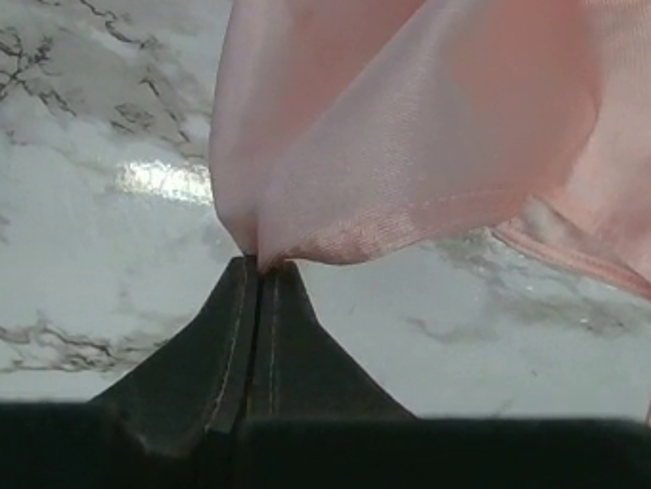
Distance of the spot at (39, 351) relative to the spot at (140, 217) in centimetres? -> 8 centimetres
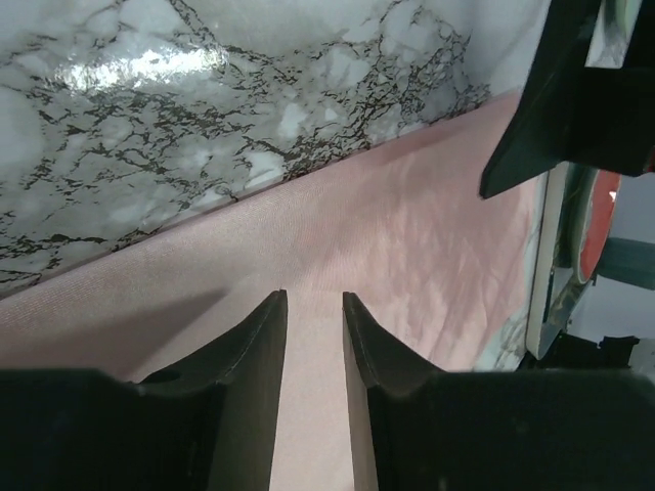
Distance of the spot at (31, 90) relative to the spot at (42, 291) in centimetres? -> 5 centimetres
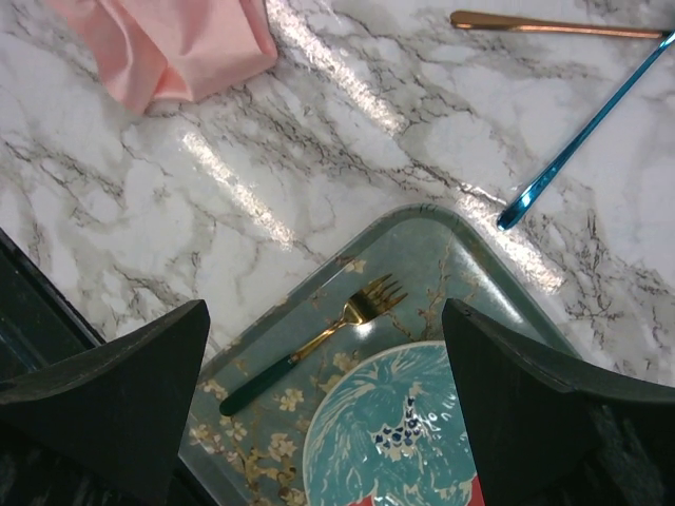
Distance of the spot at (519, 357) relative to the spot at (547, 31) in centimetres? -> 27 centimetres
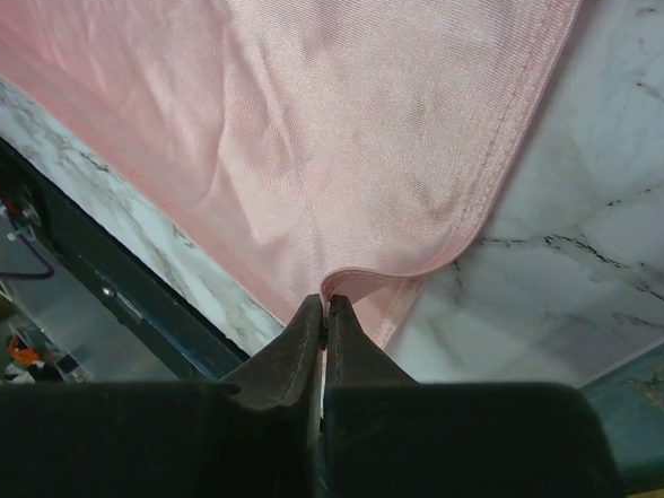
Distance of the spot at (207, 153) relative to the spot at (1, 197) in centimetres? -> 38 centimetres
